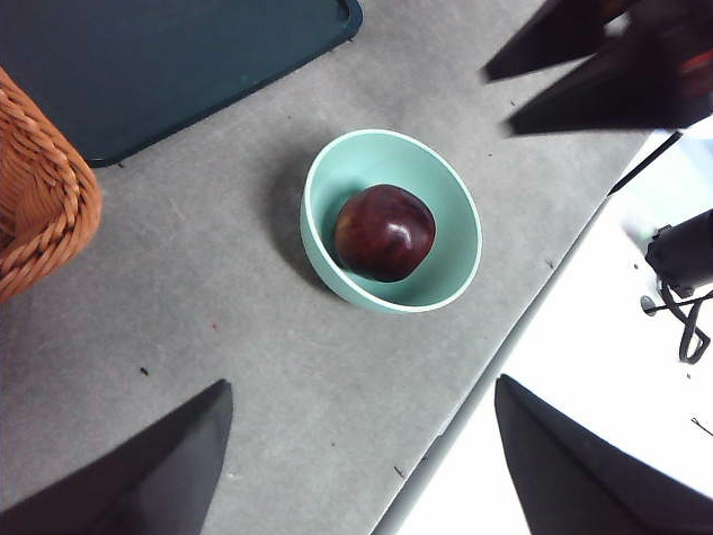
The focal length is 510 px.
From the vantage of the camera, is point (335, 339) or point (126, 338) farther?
point (335, 339)

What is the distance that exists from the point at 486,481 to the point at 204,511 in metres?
0.269

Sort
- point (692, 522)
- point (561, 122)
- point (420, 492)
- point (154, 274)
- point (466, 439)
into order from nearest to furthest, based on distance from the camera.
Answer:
point (692, 522) < point (561, 122) < point (154, 274) < point (420, 492) < point (466, 439)

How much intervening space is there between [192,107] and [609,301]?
36.7 centimetres

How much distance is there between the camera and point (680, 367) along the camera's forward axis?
450mm

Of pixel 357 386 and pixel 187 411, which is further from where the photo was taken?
pixel 357 386

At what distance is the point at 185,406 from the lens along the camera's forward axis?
10.6 cm

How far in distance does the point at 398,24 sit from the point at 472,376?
1.007 ft

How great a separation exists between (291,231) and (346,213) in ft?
0.144

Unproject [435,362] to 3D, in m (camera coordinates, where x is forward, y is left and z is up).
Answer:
(0.349, -0.054, -0.065)

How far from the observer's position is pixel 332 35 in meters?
0.405

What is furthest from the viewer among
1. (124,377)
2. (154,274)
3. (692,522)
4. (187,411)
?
(154,274)

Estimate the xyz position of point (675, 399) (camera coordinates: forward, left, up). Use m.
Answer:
(0.433, -0.271, -0.112)

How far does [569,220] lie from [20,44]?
16.69 inches

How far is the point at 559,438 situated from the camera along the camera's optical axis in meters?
0.089

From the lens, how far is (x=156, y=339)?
28.0 cm

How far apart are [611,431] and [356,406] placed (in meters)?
0.214

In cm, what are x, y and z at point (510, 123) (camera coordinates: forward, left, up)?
(22.8, -6.9, 6.4)

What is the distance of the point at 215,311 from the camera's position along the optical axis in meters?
0.298

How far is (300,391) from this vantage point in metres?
0.303

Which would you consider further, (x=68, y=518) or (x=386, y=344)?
(x=386, y=344)

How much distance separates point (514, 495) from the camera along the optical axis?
13.31 inches

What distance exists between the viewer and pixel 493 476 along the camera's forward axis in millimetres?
336
